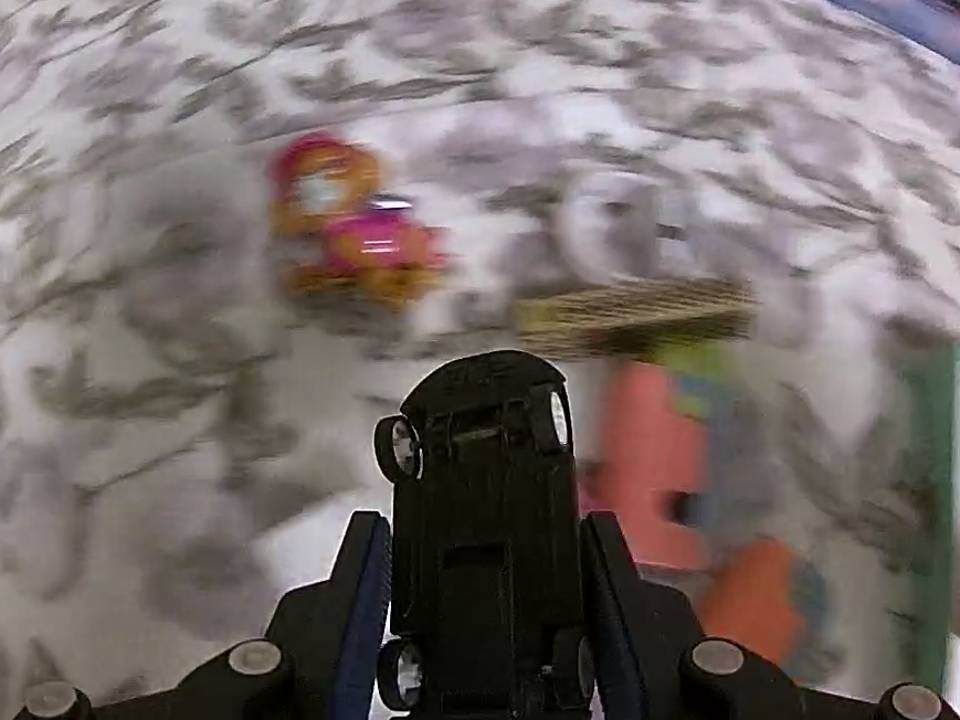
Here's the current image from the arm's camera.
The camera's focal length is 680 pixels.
In real life, the gold bar is about 8cm long.
The distance of the black toy car @ (480, 548) from the tray @ (949, 516) is about 20cm.
Of the black toy car and the tray, the one farther from the camera is the tray.
